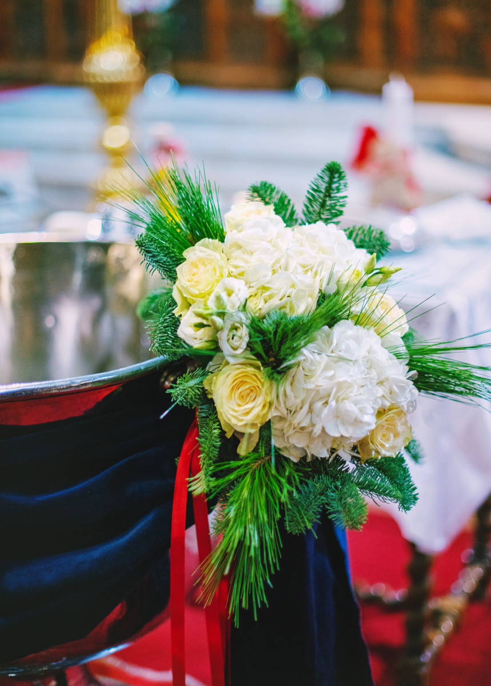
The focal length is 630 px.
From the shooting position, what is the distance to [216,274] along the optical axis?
58 cm

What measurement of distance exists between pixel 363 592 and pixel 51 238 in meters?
1.09

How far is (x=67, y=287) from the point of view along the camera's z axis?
1049 millimetres

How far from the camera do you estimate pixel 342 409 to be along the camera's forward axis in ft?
1.74

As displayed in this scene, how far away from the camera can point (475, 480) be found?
3.67ft

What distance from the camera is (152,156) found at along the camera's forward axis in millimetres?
2299

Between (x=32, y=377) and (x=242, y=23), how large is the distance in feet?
19.8

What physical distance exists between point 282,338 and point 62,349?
62cm

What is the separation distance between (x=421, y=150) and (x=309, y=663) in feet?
15.6

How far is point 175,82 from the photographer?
646cm

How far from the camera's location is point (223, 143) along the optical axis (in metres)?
5.10

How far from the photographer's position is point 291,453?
57 cm

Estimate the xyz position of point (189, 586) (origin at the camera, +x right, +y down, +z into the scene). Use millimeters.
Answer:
(-134, 583, 1503)

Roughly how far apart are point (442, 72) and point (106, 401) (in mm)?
6218

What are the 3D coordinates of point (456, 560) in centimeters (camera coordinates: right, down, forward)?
(60, 62, 178)

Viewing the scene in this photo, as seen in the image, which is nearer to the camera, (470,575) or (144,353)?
(144,353)

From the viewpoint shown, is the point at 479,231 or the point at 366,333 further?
the point at 479,231

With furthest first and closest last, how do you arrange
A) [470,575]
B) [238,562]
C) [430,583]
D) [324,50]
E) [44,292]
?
[324,50]
[470,575]
[430,583]
[44,292]
[238,562]

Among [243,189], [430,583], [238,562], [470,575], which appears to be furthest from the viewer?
[243,189]

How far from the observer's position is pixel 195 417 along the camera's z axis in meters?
0.66

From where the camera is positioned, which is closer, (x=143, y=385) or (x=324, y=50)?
(x=143, y=385)

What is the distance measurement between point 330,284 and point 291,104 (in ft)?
17.7

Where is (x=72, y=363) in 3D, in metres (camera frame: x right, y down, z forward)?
(-0.30, 0.04, 1.09)
